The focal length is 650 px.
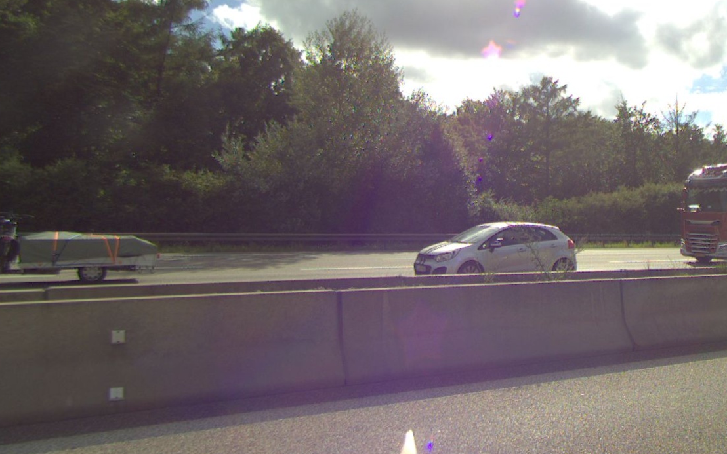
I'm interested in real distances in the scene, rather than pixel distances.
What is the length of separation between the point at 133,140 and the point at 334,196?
13533 mm

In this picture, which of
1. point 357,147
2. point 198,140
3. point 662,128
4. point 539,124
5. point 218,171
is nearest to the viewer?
point 218,171

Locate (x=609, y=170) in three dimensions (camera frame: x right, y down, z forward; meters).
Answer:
(26.61, -5.91, 66.89)

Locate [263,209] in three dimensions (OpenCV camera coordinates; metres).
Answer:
(-4.98, -0.89, 34.46)

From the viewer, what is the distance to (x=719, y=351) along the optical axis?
264 inches

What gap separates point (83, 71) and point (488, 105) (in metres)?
43.5

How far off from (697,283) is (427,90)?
33.1m

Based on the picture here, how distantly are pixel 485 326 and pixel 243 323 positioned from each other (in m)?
2.45

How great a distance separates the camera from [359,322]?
613 cm

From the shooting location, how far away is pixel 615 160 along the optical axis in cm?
6726

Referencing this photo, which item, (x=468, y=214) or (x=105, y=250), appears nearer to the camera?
(x=105, y=250)

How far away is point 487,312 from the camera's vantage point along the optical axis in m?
6.67

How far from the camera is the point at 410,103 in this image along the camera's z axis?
131 feet

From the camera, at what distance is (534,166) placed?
62.5 m

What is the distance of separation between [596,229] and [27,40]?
34958 mm

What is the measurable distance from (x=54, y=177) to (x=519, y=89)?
4477 centimetres

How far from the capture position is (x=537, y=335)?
677cm

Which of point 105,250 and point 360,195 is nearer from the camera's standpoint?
point 105,250

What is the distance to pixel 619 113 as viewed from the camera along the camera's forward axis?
6747 centimetres

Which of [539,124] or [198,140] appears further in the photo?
[539,124]

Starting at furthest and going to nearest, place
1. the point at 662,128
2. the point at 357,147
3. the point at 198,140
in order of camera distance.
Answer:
the point at 662,128 > the point at 198,140 > the point at 357,147

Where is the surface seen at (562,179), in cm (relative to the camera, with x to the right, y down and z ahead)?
(2008, -460, 6297)

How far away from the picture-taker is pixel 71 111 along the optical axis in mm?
40356
